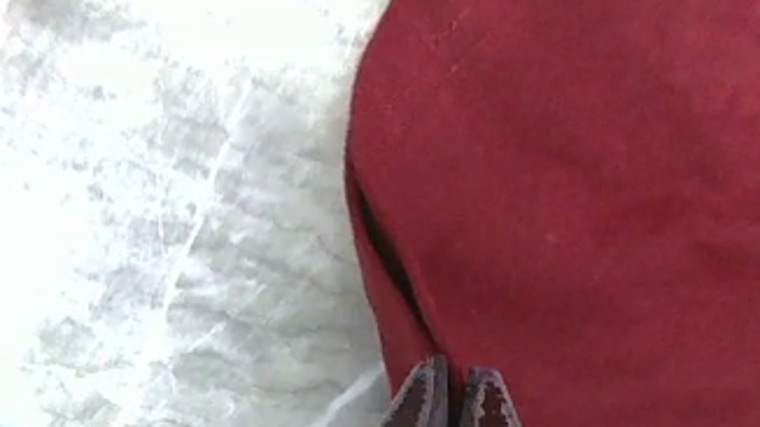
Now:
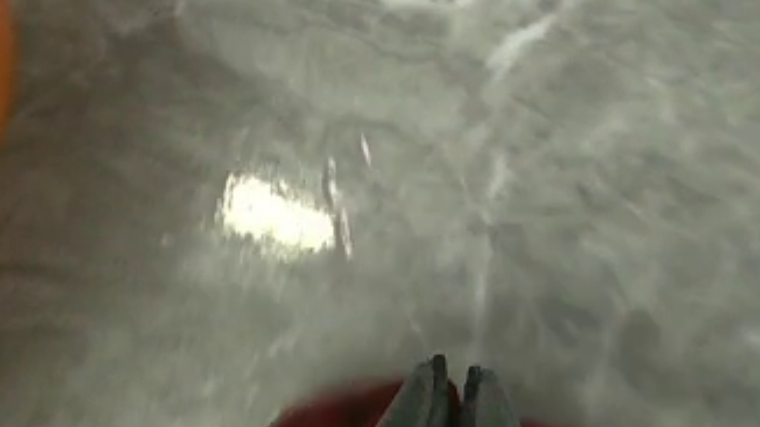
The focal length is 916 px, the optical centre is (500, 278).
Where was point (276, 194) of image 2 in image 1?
out of view
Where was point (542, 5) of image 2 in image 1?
out of view
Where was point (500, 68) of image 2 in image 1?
out of view
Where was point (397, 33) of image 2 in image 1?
out of view
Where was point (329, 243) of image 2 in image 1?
out of view
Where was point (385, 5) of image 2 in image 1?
out of view
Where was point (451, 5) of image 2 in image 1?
out of view
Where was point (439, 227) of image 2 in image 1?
out of view
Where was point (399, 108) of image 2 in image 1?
out of view
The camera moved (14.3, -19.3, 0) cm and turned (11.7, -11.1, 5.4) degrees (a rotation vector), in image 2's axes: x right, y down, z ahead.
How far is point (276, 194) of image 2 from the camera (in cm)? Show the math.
In image 1: out of view, so can't triangulate
Depth ~ 21.7 cm
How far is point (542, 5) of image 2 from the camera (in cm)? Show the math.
In image 1: out of view, so can't triangulate
Depth ~ 22.6 cm
